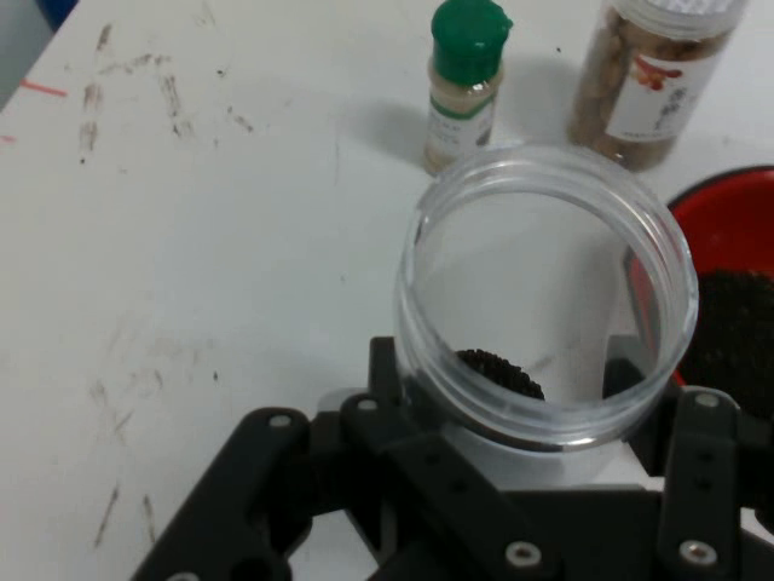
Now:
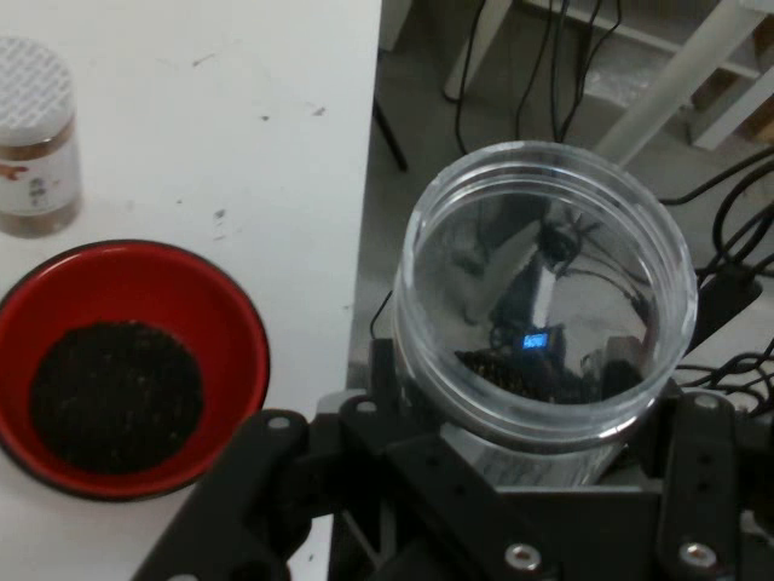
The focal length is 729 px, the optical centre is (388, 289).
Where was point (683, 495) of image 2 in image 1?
on the gripper
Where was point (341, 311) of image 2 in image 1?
out of view
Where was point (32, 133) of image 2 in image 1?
[713, 21]
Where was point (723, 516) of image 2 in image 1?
on the gripper
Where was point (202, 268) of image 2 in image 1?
out of view
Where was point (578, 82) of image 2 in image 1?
out of view
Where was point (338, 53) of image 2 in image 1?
out of view
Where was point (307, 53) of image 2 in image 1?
out of view
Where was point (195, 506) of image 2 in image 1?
on the gripper
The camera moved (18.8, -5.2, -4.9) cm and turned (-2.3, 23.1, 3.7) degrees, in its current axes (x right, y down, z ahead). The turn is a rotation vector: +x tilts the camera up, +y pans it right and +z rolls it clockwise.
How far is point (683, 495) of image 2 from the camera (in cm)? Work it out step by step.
Match in image 1: it moves with the camera, so can't triangulate
Depth ≈ 11.1 cm
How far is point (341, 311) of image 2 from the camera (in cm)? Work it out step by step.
Match in image 1: out of view, so can't triangulate
Depth ≈ 53.0 cm
